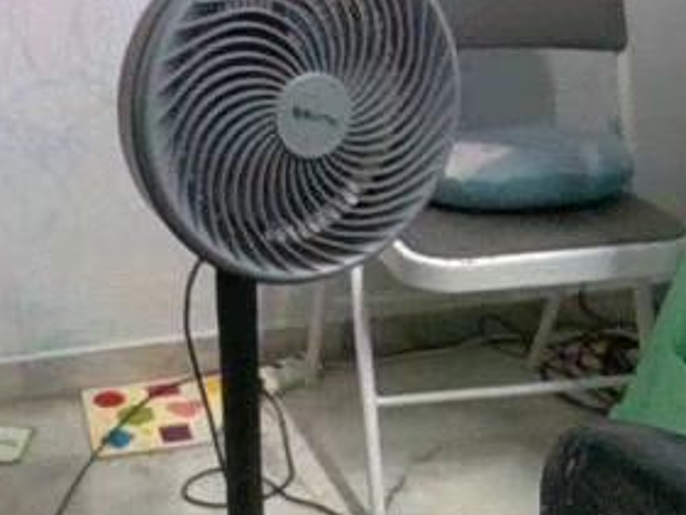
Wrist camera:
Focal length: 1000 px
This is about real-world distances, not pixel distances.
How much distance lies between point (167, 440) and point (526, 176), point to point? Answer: 0.63 meters.
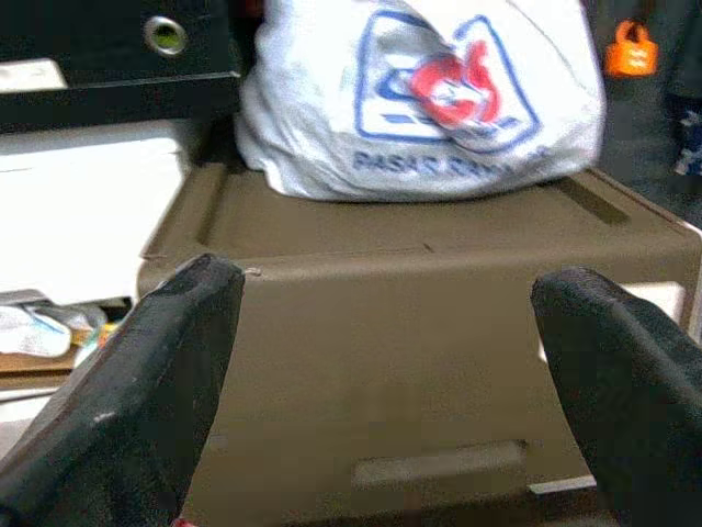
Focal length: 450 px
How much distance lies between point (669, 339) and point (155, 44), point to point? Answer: 0.37 meters.
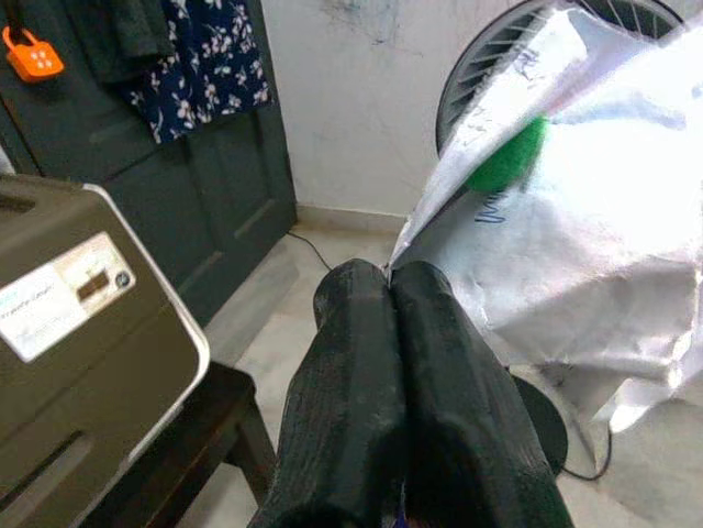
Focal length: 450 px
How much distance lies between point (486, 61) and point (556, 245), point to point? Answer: 0.42 meters.
